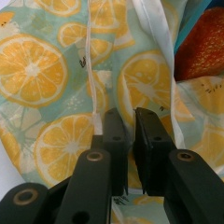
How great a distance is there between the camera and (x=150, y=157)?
0.251 ft

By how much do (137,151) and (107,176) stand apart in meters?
0.03

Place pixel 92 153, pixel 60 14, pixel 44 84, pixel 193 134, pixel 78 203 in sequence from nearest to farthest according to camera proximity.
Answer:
pixel 78 203 → pixel 92 153 → pixel 193 134 → pixel 44 84 → pixel 60 14

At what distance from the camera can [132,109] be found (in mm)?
102

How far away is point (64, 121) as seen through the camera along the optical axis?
0.13 meters

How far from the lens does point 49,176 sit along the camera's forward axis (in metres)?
0.12

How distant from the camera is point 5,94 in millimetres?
122

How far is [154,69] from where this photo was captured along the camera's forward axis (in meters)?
0.10

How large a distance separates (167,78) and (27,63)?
0.300 ft

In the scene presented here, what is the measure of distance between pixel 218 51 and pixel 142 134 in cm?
7.9

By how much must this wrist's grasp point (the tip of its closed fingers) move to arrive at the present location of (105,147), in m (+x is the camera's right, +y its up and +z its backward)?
(-0.011, -0.007, 0.034)

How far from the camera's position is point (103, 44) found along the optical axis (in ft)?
0.40

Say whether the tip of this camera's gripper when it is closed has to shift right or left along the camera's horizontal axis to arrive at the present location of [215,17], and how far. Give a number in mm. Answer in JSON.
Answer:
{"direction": "right", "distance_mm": 43}

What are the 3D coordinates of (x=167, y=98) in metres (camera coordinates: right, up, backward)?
(0.028, 0.007, -0.104)

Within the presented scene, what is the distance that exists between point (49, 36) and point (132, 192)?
0.395ft

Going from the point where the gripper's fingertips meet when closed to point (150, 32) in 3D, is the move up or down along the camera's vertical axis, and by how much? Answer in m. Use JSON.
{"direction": "up", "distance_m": 0.044}

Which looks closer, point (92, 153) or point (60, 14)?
point (92, 153)

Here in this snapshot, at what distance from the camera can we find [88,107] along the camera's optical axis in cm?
12.8

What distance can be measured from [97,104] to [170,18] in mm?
59

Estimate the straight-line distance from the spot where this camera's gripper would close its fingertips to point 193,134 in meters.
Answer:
0.04

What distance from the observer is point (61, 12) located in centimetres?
15.6

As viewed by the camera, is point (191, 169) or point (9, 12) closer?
point (191, 169)

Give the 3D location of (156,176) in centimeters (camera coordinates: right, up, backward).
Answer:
(1.7, -2.5, -7.8)

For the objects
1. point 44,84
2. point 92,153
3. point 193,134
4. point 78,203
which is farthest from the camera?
point 44,84

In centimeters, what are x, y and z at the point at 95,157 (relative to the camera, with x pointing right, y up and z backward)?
(-0.6, -1.6, -7.1)

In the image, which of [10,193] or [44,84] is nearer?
[10,193]

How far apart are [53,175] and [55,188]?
2.37 inches
